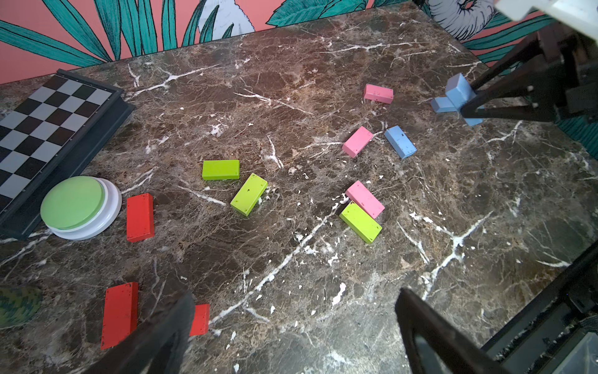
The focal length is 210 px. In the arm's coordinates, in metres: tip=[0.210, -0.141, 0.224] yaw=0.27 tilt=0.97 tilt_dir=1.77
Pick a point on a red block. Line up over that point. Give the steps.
Red block: pixel (119, 325)
Where the gripper would land: (278, 302)
Error right in the picture ≈ -0.186 m
Error up in the picture ≈ -0.023 m
Picture right, in the arm's axes = (cos(yaw), sin(yaw)) = (cos(0.27), sin(0.27)) = (0.964, 0.267)
Picture up, in the arm's axes = (-sin(yaw), cos(yaw)) = (-0.267, 0.964)
Move = error right · picture right + error up · picture up = -0.186 · (0.964, 0.267) + (-0.023) · (-0.267, 0.964) = (-0.173, -0.072) m
Goal = tip + move = (0.210, -0.141) + (-0.173, -0.072) = (0.037, -0.213) m
Distance to move = √((-0.173)² + (-0.072)²) = 0.187 m
Lined up to begin with (within 0.02 m)? 0.187 ≥ 0.02, so no
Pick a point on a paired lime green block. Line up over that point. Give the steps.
Paired lime green block: pixel (353, 214)
Where the gripper would land: (278, 302)
Error right in the picture ≈ 0.114 m
Error up in the picture ≈ 0.113 m
Picture right, in the arm's axes = (cos(yaw), sin(yaw)) = (cos(0.27), sin(0.27)) = (0.964, 0.267)
Picture up, in the arm's axes = (-sin(yaw), cos(yaw)) = (-0.267, 0.964)
Move = error right · picture right + error up · picture up = 0.114 · (0.964, 0.267) + 0.113 · (-0.267, 0.964) = (0.080, 0.139) m
Goal = tip + move = (0.210, -0.141) + (0.080, 0.139) = (0.290, -0.002) m
Distance to move = √(0.080² + 0.139²) = 0.160 m
Lined up to begin with (within 0.02 m)? 0.160 ≥ 0.02, so no
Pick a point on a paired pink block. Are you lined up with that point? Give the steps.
Paired pink block: pixel (358, 192)
Where the gripper would land: (278, 302)
Error right in the picture ≈ 0.127 m
Error up in the picture ≈ 0.149 m
Picture right, in the arm's axes = (cos(yaw), sin(yaw)) = (cos(0.27), sin(0.27)) = (0.964, 0.267)
Picture up, in the arm's axes = (-sin(yaw), cos(yaw)) = (-0.267, 0.964)
Move = error right · picture right + error up · picture up = 0.127 · (0.964, 0.267) + 0.149 · (-0.267, 0.964) = (0.083, 0.178) m
Goal = tip + move = (0.210, -0.141) + (0.083, 0.178) = (0.293, 0.037) m
Distance to move = √(0.083² + 0.178²) = 0.196 m
Lined up (within 0.02 m)? 0.196 ≥ 0.02, so no
